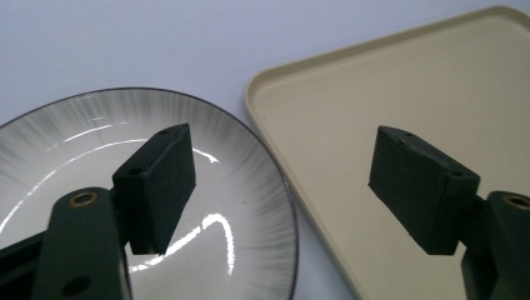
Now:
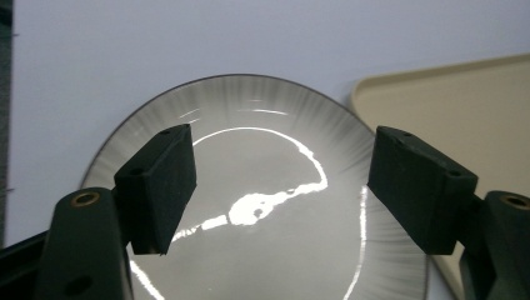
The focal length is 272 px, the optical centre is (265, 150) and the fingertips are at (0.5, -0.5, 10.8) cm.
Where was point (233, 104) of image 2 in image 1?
[103, 120]
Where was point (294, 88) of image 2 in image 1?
[165, 96]
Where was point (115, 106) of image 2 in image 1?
out of view
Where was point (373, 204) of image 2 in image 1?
[255, 208]
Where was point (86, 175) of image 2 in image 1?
out of view
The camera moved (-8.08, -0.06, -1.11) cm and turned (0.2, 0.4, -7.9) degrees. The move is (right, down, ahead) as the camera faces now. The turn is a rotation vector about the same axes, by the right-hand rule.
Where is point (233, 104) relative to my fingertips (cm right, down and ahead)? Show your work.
Same point in image 1: (103, 120)
Lens distortion: small
With the camera's turn undone = (103, 120) rotated by (-0.2, -0.4, 7.9) degrees = (106, 99)
Disparity in x = 106 − 233 = -127 px
Pixels from centre = 106 − 265 = -159 px
Depth = (focal length × move right − pixels from centre × move ahead) ÷ disparity = (272 × (-8.08) − (-159) × (-1.11)) ÷ (-127) = (-2197.76 − 176.49) ÷ (-127) = -2374.25 ÷ (-127) = 18.7 cm
Right of the camera = (x − centre x) × depth ÷ focal length = (233 − 265) × 18.7 ÷ 272 = -2.2 cm
Down from the camera = (y − centre y) × depth ÷ focal length = (104 − 150) × 18.7 ÷ 272 = -3.2 cm
From the fingertips = (right, down, depth) − fingertips = (-2.2, -3.2, 18.7) − (0.5, -0.5, 10.8) = (-2.7, -2.7, 7.9) cm
Between the fingers? no
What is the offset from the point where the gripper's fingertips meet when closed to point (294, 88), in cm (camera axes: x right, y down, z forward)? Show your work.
Same point in image 1: (165, 96)
Lens distortion: small
With the camera's turn undone = (165, 96) rotated by (-0.2, -0.4, 7.9) degrees = (171, 83)
Disparity in x = 171 − 294 = -123 px
Pixels from centre = 171 − 265 = -94 px
Depth = (focal length × move right − pixels from centre × move ahead) ÷ disparity = (272 × (-8.08) − (-94) × (-1.11)) ÷ (-123) = (-2197.76 − 104.34) ÷ (-123) = -2302.1 ÷ (-123) = 18.7 cm
Right of the camera = (x − centre x) × depth ÷ focal length = (294 − 265) × 18.7 ÷ 272 = 2.0 cm
Down from the camera = (y − centre y) × depth ÷ focal length = (88 − 150) × 18.7 ÷ 272 = -4.3 cm
From the fingertips = (right, down, depth) − fingertips = (2.0, -4.3, 18.7) − (0.5, -0.5, 10.8) = (1.5, -3.8, 7.9) cm
Between the fingers? no
